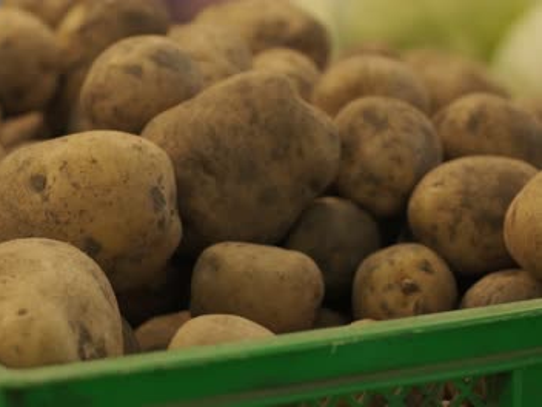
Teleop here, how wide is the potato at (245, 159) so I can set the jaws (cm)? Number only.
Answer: 7.9
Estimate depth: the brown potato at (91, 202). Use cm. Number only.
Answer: 80.1
